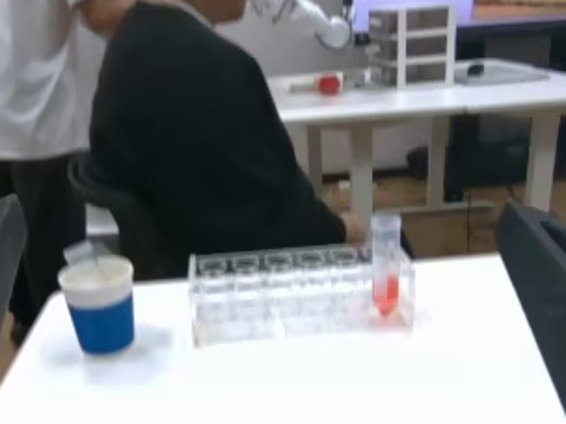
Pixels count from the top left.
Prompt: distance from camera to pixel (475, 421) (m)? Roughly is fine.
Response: roughly 0.5 metres

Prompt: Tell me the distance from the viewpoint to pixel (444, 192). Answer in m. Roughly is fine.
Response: roughly 3.3 metres

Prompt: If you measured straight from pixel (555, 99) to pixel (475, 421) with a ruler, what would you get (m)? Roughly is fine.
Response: roughly 1.6 metres

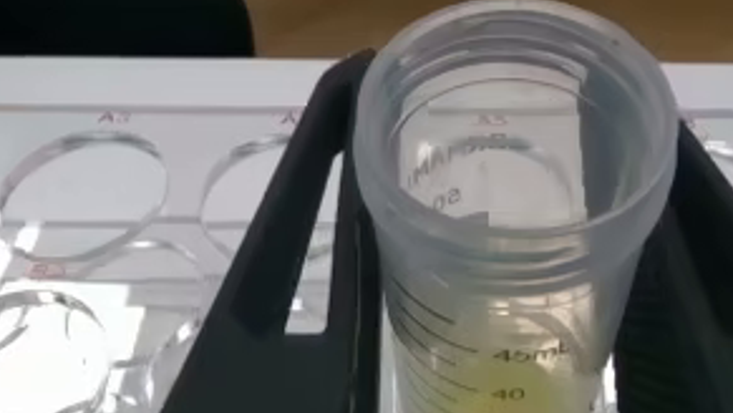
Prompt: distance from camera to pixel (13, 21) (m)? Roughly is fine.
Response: roughly 0.6 metres

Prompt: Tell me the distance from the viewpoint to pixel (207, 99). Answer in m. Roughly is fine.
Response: roughly 0.3 metres

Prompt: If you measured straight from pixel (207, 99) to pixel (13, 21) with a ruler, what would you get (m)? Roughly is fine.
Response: roughly 0.4 metres

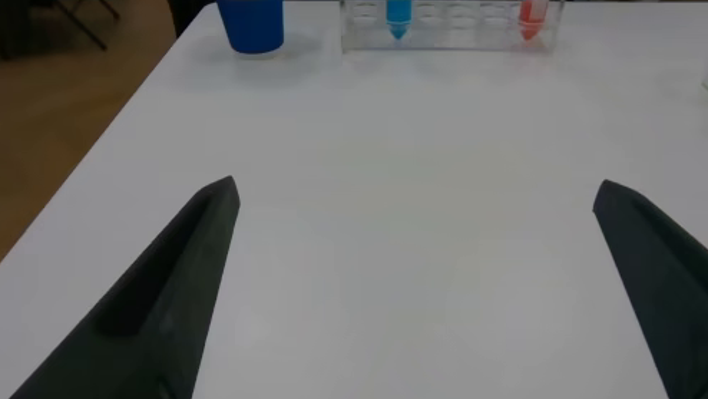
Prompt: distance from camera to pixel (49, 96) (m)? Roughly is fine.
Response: roughly 2.0 metres

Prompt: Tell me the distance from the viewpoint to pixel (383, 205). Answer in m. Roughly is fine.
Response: roughly 0.3 metres

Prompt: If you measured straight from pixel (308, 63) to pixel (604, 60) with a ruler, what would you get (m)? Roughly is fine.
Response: roughly 0.3 metres

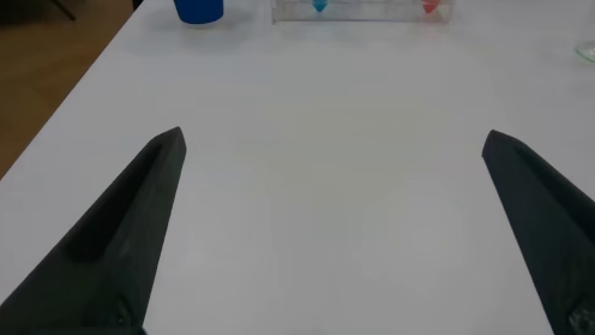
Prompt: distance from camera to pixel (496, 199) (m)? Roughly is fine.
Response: roughly 0.3 metres

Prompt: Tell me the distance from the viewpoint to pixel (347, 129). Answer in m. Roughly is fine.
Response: roughly 0.4 metres

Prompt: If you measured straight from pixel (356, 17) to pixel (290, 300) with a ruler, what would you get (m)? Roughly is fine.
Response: roughly 0.4 metres

